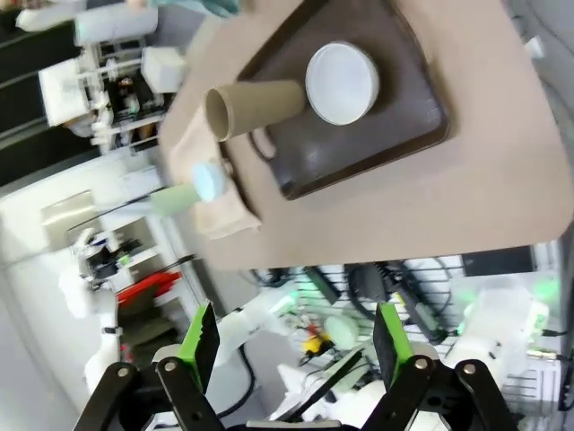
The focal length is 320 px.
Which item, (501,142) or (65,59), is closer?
(501,142)

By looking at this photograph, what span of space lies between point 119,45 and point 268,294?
323.0 cm

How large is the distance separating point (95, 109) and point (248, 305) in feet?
9.423

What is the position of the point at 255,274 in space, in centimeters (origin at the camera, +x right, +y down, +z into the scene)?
(-12.4, 20.1, 121.3)

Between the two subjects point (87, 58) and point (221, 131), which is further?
point (87, 58)

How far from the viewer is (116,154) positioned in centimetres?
390.3

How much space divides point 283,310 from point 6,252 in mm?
4057

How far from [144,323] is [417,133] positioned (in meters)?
4.182

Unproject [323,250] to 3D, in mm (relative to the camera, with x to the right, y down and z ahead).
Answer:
(74, 61, 683)

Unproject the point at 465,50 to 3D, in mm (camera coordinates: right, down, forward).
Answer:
(217, -207, 316)

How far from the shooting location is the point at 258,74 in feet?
2.004

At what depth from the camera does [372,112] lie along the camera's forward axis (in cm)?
45.9

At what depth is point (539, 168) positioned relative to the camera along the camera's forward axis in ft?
0.992

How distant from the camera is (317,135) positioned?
1.842 feet

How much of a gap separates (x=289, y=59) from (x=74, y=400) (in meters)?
4.754

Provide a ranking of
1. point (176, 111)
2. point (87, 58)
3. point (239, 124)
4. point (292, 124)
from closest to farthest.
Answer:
1. point (239, 124)
2. point (292, 124)
3. point (176, 111)
4. point (87, 58)

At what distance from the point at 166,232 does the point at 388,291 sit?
12.964 feet

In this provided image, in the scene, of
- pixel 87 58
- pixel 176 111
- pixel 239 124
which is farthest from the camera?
pixel 87 58

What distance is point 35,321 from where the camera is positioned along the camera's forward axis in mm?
3117

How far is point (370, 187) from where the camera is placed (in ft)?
1.713

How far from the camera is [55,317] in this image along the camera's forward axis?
3.275 m

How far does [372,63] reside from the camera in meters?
0.419

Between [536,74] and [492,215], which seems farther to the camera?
[492,215]
